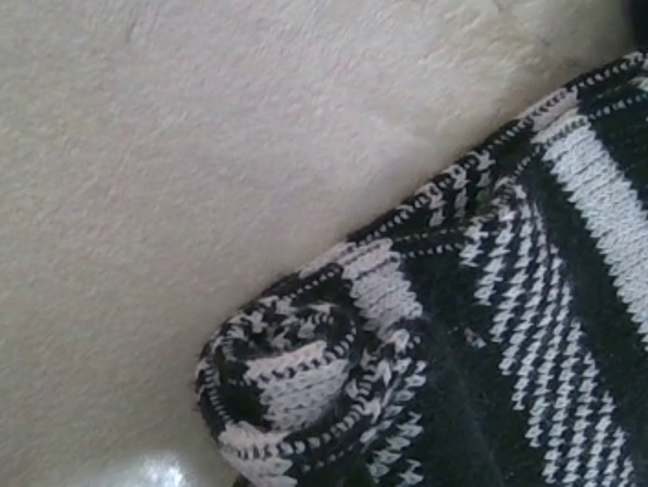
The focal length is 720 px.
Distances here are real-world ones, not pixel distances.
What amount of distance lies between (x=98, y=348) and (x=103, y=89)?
1.37 inches

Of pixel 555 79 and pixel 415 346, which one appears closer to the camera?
pixel 415 346

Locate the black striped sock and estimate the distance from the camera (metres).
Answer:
[592, 331], 0.118 metres

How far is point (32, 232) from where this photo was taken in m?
0.090

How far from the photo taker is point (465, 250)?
0.347ft

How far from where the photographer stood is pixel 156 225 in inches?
3.80

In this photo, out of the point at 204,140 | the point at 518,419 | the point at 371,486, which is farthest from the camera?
the point at 518,419

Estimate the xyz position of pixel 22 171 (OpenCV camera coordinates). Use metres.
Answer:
(-0.038, -0.009, 0.088)

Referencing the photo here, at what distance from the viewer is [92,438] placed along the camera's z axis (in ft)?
0.325

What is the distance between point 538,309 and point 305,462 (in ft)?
0.175

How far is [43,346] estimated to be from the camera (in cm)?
9.3

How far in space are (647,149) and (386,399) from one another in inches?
2.41

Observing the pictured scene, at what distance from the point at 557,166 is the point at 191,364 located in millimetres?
62

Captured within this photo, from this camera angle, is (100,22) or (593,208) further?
(593,208)

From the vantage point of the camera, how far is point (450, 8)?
4.26 inches

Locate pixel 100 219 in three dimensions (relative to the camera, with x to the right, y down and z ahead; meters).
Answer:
(-0.030, -0.003, 0.093)

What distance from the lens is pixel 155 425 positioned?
0.103 meters

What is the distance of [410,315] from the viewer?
0.331 feet
